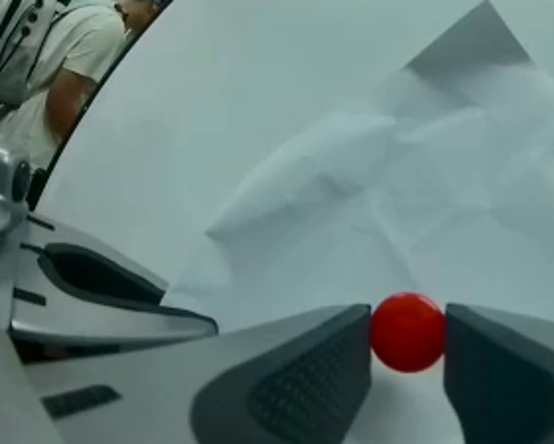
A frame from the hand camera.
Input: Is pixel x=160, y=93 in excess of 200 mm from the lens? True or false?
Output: true
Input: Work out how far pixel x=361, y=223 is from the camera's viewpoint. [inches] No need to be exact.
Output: Maybe 5 in.
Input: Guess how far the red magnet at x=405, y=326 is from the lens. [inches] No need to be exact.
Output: Approximately 4 in.
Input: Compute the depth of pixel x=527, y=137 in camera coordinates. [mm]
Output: I'd say 100 mm.
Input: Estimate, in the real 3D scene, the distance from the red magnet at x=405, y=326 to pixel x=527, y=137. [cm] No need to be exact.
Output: It's about 10 cm.
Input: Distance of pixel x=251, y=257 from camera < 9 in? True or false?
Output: true
